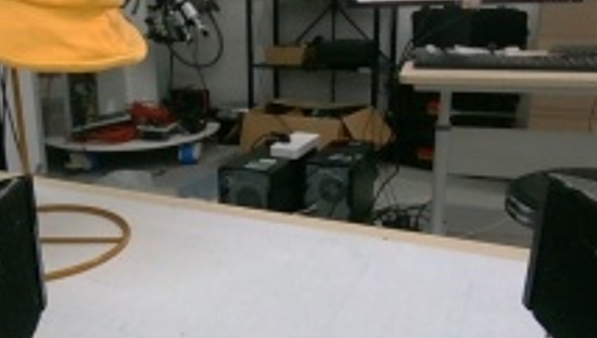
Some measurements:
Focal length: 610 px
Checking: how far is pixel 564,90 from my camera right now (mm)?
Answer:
Pixel 564,90 sits about 1375 millimetres away.
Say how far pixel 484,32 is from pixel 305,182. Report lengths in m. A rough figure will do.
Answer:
It's about 1.25 metres.
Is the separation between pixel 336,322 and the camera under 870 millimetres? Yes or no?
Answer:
Yes
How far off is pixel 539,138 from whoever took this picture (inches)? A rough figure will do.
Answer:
I'd estimate 71 inches.
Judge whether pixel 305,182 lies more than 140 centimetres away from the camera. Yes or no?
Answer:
Yes
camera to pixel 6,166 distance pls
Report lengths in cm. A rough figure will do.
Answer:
Pixel 6,166 sits about 151 centimetres away.
